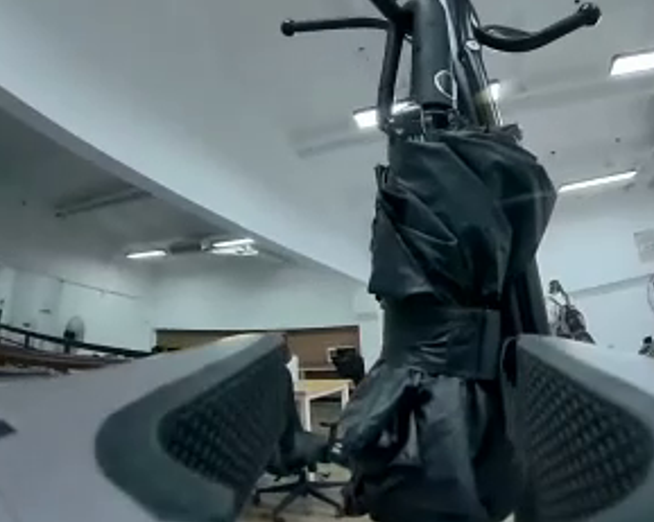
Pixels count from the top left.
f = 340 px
> Give me the range from the camera to the umbrella near (442,328).
(a) 171mm
(b) 111mm
a
> Where along the depth axis is pixel (569,387), counting from the camera?
(a) 76mm
(b) 148mm
(c) 39mm
(d) 289mm
a
> Estimate the camera's range to pixel (580,421).
(a) 73mm
(b) 52mm
(c) 37mm
a
> Camera-to-pixel (537,220) range?
(a) 97mm
(b) 154mm
b
> Give the depth of pixel (489,179) relative to the camera.
(a) 155mm
(b) 569mm
(c) 297mm
a
